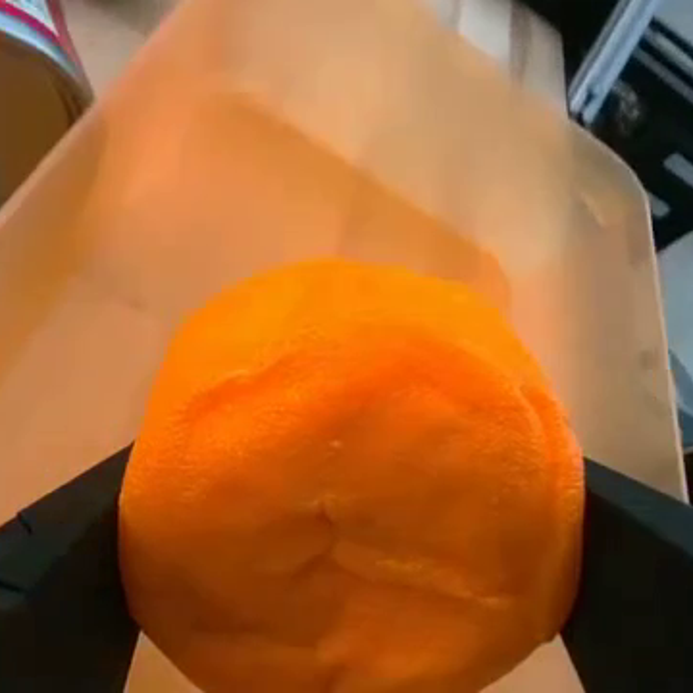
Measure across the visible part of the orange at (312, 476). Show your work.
Real span ≈ 5.9 cm
Opposite edges: (124, 476), (582, 476)
Span in the image = 582 − 124 = 458 px
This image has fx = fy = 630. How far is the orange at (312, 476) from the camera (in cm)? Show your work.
Distance from the camera = focal length × real span / span in the image = 630 × 5.9 / 458 = 8.1 cm
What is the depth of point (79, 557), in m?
0.069
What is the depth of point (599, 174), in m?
0.250
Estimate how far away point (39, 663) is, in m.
0.061
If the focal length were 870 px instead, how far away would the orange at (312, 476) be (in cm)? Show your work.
Distance from the camera = focal length × real span / span in the image = 870 × 5.9 / 458 = 11.2 cm
